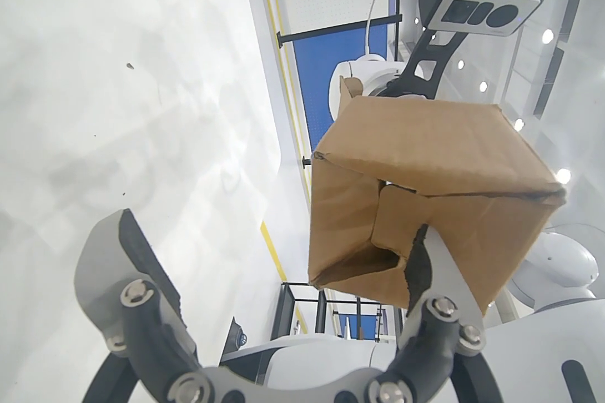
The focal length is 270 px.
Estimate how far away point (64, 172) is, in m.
0.161
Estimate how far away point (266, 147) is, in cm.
55.0
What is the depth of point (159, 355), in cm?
6.4
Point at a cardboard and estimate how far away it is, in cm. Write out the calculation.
Position in the image: (394, 166)
Opposite edges: (312, 180), (544, 224)
Span in the image = sqrt((544 - 312)^2 + (224 - 180)^2) = 236 px
True span ≈ 9.1 cm
Distance from the camera = focal length * true span / span in the image = 270 * 9.1 / 236 = 10.4 cm
